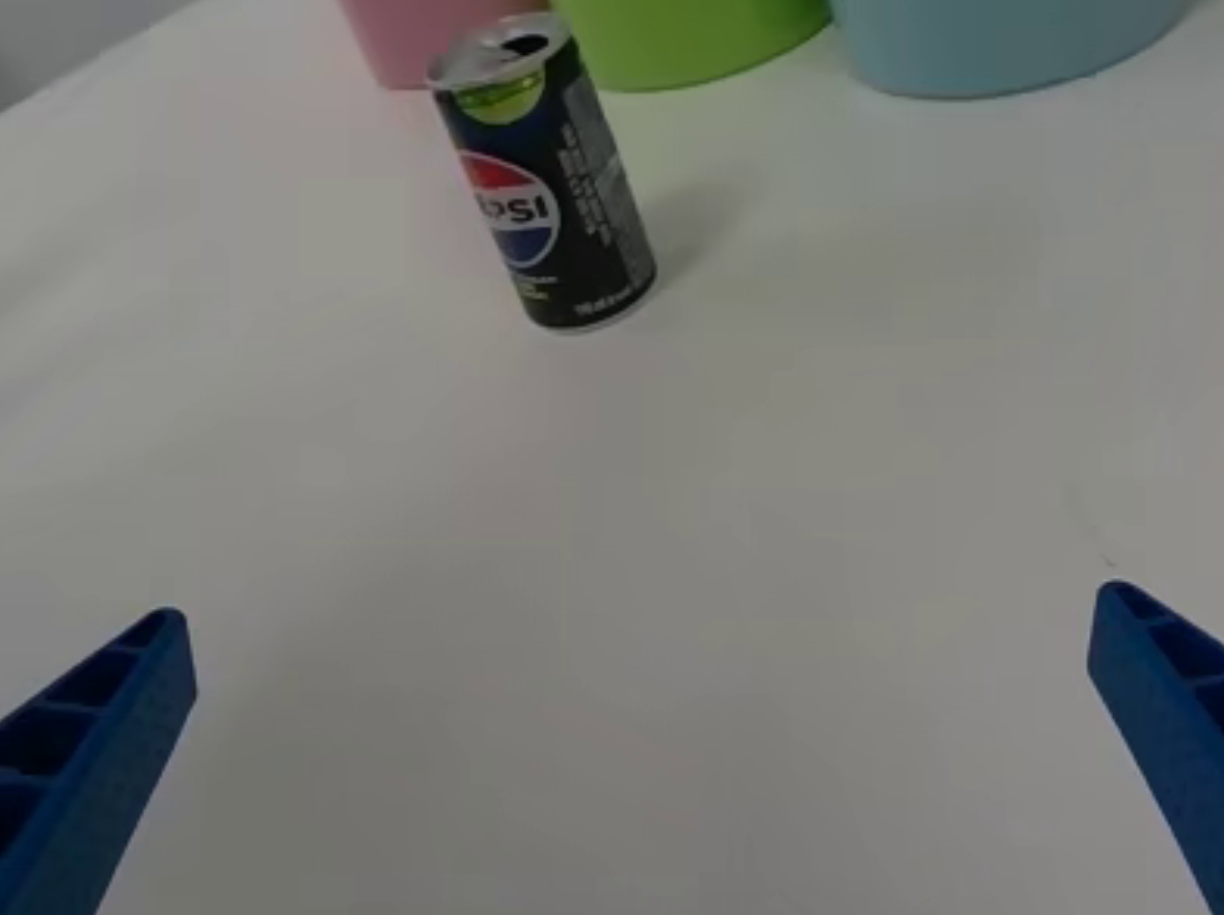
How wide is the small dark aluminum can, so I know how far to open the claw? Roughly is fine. Roughly 52 mm.
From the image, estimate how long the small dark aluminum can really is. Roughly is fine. It's about 111 mm long.
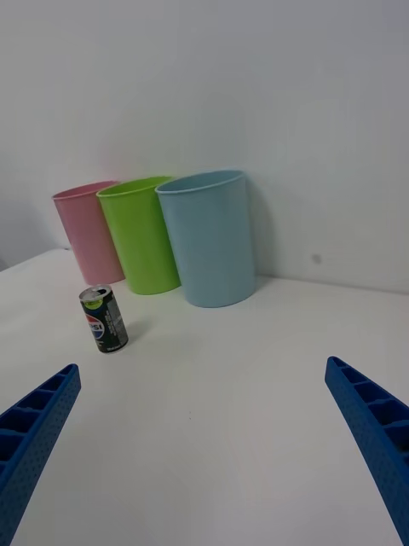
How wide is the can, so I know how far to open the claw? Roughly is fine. Roughly 51 mm.
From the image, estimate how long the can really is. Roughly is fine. It's about 113 mm long.
